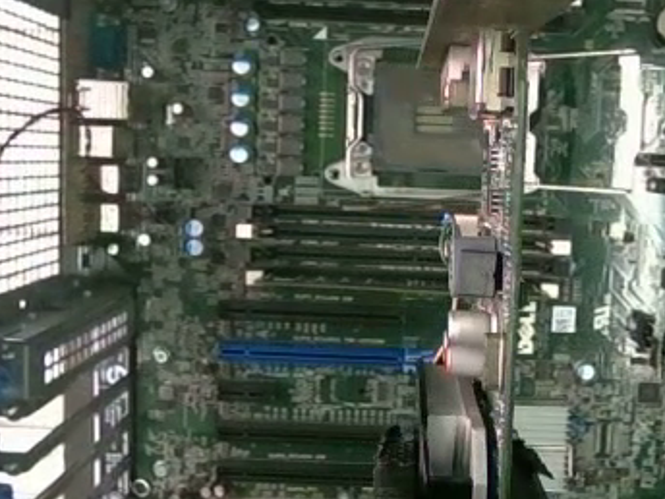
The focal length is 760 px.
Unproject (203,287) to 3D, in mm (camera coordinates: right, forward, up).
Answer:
(-62, 381, -18)

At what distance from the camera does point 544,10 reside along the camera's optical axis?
119 millimetres

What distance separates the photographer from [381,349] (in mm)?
373

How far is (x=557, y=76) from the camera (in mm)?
349

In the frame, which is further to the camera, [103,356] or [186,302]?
[186,302]

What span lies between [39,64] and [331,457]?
223mm

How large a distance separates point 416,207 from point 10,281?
17.6cm

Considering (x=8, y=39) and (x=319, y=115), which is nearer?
(x=8, y=39)

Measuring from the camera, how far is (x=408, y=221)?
1.197 feet

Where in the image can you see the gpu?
(497, 304)

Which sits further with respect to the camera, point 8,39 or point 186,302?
point 186,302

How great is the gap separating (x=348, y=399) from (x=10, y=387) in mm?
159

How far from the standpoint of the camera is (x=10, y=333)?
0.285 meters

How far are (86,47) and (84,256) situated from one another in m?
0.096

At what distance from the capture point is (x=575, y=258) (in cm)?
35.9

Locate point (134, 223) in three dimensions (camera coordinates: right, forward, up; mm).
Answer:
(-94, 377, 13)

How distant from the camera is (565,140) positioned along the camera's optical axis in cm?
35.3

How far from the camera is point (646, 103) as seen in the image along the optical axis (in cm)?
29.8
